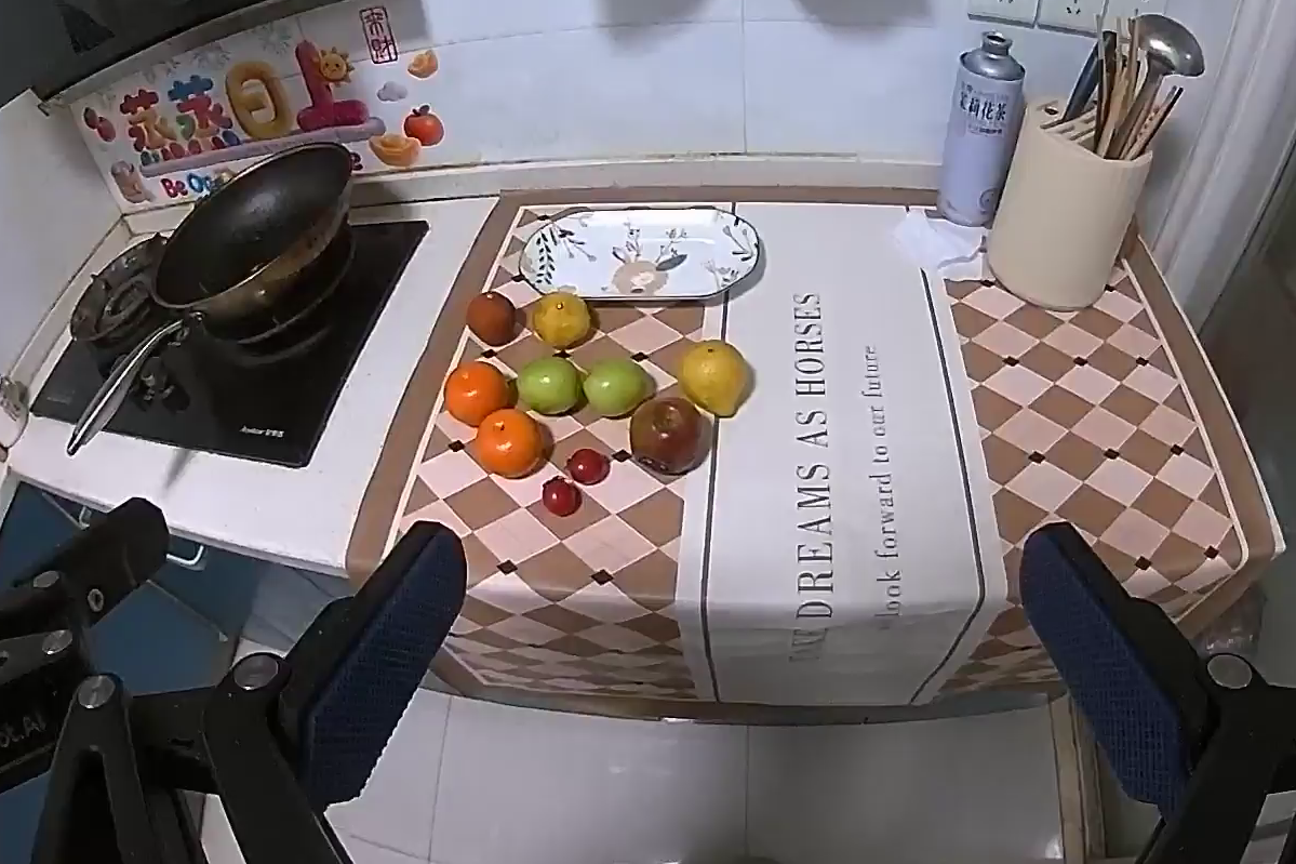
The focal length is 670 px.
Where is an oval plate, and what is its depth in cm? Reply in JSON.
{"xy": [636, 252], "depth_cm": 78.7}
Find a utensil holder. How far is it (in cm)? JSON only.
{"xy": [1068, 203], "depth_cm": 62.6}
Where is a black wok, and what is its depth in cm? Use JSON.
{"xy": [293, 252], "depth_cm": 59.7}
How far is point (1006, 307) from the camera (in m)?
0.727
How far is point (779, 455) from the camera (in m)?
0.598
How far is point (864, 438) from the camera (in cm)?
61.0
